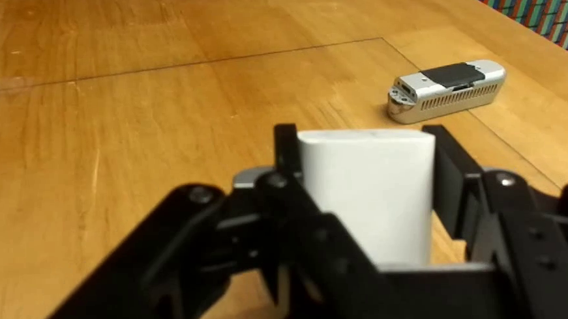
Pixel (394, 10) lies at roughly 45.2 cm from the camera.
Pixel (220, 104) lies at roughly 31.0 cm from the camera.
Pixel (180, 103) lies at roughly 30.9 cm from the camera.
Pixel (464, 301) lies at roughly 9.2 cm from the camera.
Pixel (270, 89) lies at roughly 32.8 cm from the camera.
Pixel (167, 135) lies at roughly 28.1 cm from the camera.
Pixel (306, 67) appears at a camera distance of 35.5 cm.
